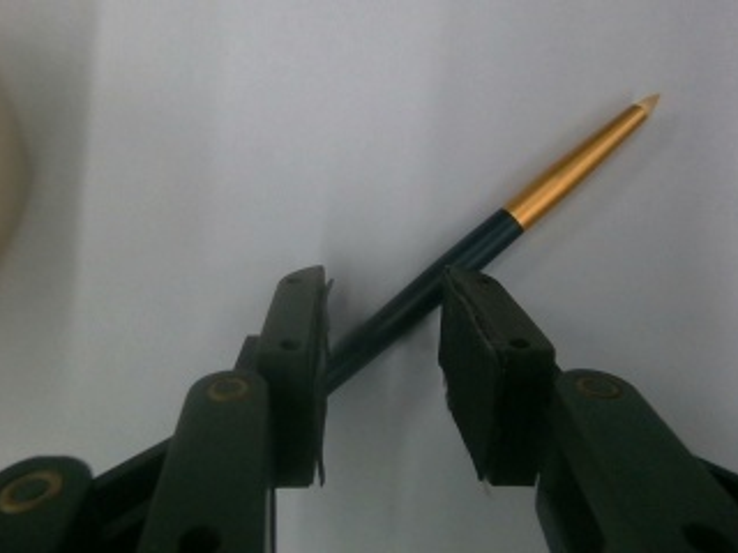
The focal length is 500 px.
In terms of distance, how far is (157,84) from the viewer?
11.9 cm

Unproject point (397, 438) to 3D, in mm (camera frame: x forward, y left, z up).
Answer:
(119, -7, -38)

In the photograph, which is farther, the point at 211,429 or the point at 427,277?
the point at 427,277

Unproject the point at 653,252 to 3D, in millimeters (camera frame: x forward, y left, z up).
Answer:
(117, -64, 5)

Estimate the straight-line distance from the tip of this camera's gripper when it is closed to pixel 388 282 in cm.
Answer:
0.8

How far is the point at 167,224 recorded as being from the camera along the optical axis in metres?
0.119

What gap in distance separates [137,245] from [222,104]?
40 millimetres

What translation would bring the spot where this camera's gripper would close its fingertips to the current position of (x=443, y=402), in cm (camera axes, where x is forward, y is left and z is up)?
(0.4, -1.5, -2.2)

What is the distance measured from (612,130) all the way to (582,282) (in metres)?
0.034

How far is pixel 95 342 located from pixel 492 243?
98mm

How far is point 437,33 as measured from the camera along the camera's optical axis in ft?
0.384

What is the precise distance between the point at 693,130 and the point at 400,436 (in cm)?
9.6

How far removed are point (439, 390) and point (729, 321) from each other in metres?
0.067

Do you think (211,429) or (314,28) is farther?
(314,28)

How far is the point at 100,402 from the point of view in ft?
0.393

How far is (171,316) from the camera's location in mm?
119

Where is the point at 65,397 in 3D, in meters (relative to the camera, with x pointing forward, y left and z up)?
(0.120, 0.076, -0.030)

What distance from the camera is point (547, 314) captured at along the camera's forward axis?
0.117 m

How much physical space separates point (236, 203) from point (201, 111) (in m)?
0.024

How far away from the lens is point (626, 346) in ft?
0.385

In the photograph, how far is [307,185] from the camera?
0.118 m

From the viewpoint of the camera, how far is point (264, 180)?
0.388ft

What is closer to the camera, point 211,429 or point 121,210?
point 211,429

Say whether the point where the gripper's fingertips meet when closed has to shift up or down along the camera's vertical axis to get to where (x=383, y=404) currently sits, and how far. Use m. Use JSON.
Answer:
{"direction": "down", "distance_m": 0.023}

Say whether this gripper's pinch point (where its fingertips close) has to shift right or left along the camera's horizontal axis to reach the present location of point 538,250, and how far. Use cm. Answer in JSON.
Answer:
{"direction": "right", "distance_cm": 3.6}
